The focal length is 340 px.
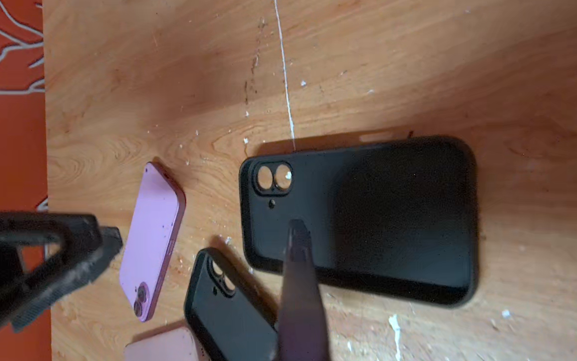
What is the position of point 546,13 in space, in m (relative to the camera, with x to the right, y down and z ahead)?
(0.103, -0.062, 0.131)

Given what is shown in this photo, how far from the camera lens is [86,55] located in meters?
0.464

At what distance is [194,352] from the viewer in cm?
28.1

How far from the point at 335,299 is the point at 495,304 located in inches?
3.36

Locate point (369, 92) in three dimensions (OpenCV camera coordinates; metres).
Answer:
(0.044, -0.045, 0.183)

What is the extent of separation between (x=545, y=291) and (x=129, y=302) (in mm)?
391

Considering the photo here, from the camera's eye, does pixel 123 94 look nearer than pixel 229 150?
No

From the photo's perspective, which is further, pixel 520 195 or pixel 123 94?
pixel 123 94

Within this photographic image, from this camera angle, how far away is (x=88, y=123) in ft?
1.519

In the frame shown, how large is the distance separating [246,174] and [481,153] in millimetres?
152

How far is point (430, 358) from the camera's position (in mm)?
162

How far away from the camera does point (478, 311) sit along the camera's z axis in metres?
0.147

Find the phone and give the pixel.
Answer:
[371,219]

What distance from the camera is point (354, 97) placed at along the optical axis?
0.190m

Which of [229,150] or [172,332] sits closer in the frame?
[229,150]

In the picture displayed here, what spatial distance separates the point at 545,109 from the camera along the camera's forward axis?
131mm

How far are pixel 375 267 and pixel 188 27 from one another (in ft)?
0.816

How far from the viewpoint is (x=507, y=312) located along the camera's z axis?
14.0 cm
